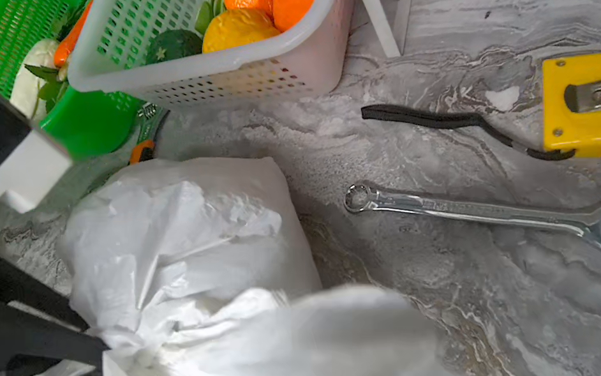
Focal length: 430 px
Query: Tell me the distance between the camera and the spot at pixel (151, 15). Tell me briefly.
Result: Close to 0.448 m.
Query: Tell me the distance between the camera and the spot at pixel (140, 260). Tell me briefly.
Result: Close to 0.234 m.
Query: Tell me the distance between the camera and the spot at pixel (268, 265). Tell me briefly.
Result: Close to 0.238 m.
Query: Tell me the distance between the camera and the spot at pixel (552, 149). Tell me briefly.
Result: Close to 0.259 m.
Query: Tell me the distance between the camera and the spot at pixel (170, 252). Tell me briefly.
Result: Close to 0.235 m.
Query: Tell me the distance between the camera and the spot at pixel (97, 316). Tell me briefly.
Result: Close to 0.234 m.
Query: Estimate the distance that separates the spot at pixel (517, 12) and the spot at pixel (151, 15). Tell me briefly.
Result: approx 0.345 m
